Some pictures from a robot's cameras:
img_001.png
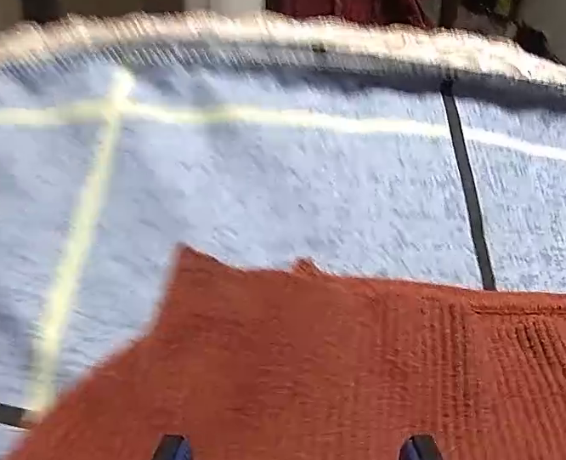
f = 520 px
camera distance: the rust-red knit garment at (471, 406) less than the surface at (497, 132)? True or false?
True
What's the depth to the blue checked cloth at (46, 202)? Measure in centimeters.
20 centimetres
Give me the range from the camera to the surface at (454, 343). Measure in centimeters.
16 centimetres
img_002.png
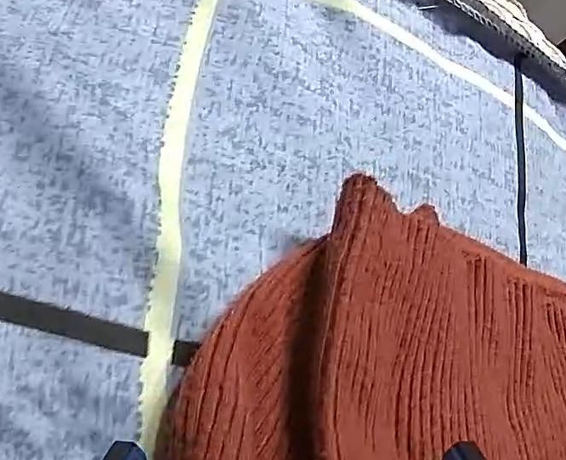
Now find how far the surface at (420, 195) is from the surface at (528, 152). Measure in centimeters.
9 centimetres
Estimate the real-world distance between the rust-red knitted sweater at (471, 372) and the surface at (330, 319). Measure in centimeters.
6 centimetres
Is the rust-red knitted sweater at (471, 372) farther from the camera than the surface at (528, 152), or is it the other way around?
The surface at (528, 152)
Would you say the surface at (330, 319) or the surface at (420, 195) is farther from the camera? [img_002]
The surface at (420, 195)
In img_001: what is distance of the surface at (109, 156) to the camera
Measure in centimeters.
22 centimetres
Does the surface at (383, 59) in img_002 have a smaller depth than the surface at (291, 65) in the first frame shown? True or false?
True
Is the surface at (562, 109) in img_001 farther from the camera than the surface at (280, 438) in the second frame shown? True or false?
True
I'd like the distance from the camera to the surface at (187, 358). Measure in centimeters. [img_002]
13 centimetres
